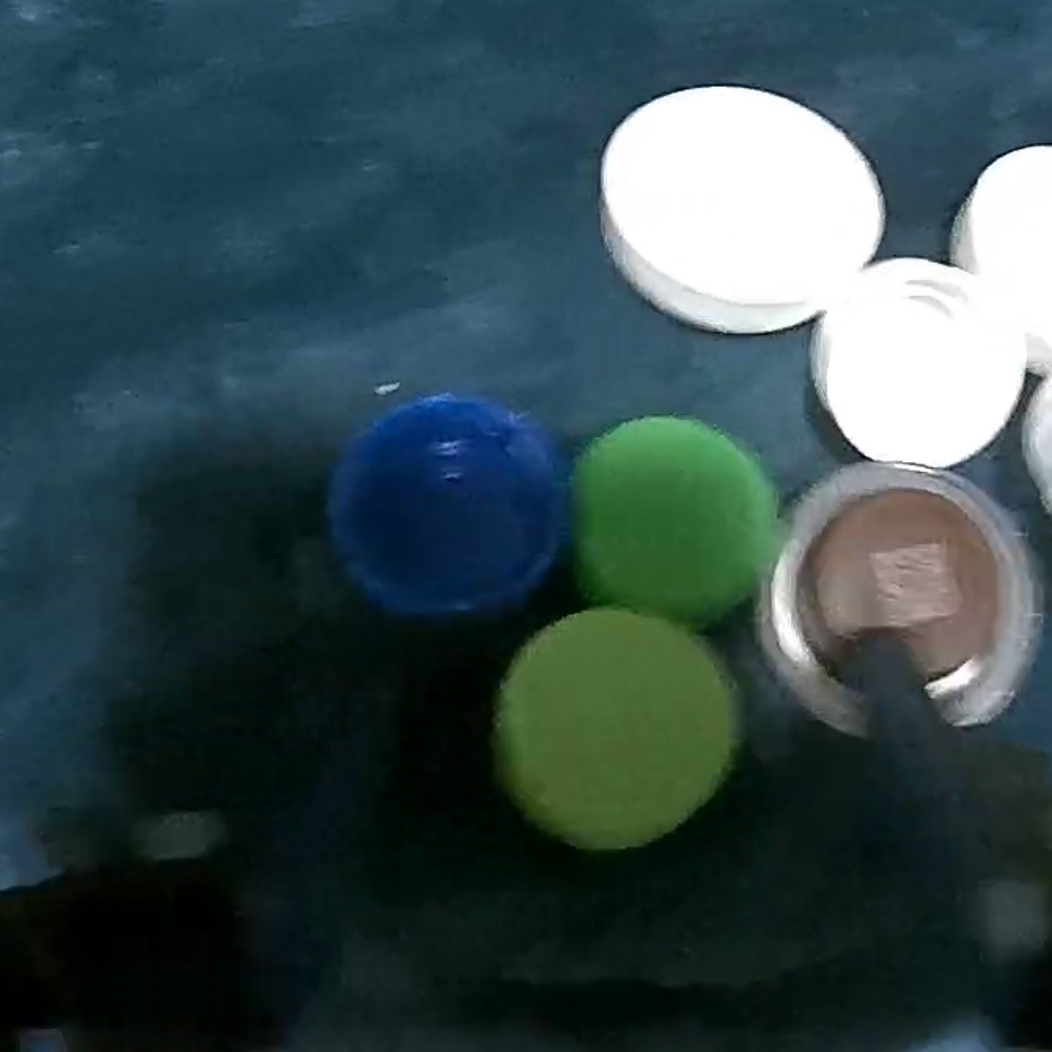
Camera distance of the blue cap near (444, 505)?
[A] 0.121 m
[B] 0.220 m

A

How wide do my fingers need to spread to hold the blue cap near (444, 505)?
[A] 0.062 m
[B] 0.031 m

B

